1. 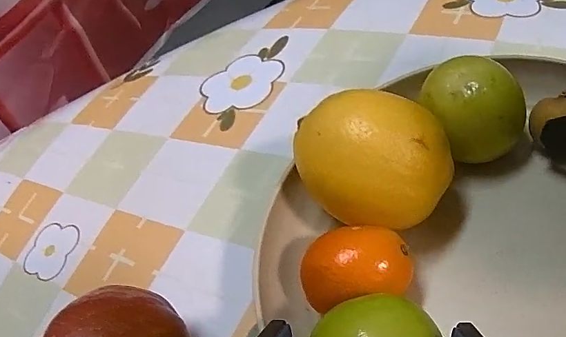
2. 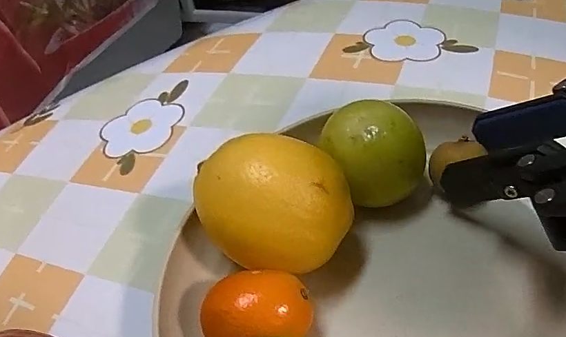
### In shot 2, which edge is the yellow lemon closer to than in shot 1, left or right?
left

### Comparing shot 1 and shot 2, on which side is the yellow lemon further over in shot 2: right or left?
left

